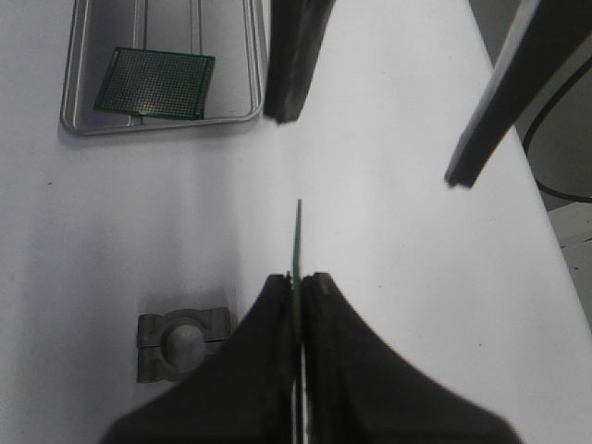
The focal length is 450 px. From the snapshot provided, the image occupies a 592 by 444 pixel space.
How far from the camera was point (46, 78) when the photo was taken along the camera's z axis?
1.152 feet

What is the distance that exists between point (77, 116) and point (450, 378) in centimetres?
30.6

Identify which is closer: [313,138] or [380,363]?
[380,363]

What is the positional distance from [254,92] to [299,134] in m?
0.049

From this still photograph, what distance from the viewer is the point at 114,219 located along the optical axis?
0.304 metres

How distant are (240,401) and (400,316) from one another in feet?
0.756

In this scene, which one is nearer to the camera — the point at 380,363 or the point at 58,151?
the point at 380,363

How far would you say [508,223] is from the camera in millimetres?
302

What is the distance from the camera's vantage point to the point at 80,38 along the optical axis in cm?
36.1

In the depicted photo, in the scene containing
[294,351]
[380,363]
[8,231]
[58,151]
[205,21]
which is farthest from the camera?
[205,21]

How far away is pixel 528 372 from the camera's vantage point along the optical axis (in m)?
0.265

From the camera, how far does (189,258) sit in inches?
11.54

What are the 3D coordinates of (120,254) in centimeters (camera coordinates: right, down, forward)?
(-11.4, 3.4, 29.4)

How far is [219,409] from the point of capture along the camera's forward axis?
0.199 ft

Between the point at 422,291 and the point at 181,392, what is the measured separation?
0.785 ft

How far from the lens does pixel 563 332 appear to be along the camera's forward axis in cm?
27.4

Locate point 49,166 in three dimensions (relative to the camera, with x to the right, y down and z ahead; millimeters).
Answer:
(-173, -24, 320)

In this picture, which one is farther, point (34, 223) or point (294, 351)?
point (34, 223)

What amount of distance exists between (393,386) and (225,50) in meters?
0.334

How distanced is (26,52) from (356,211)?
0.288 m

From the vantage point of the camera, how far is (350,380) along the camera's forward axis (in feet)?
0.229

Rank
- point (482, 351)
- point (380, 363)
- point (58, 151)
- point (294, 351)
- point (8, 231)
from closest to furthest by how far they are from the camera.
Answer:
point (380, 363), point (294, 351), point (482, 351), point (8, 231), point (58, 151)

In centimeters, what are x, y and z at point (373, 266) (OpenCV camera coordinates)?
(4.9, 4.2, 29.1)
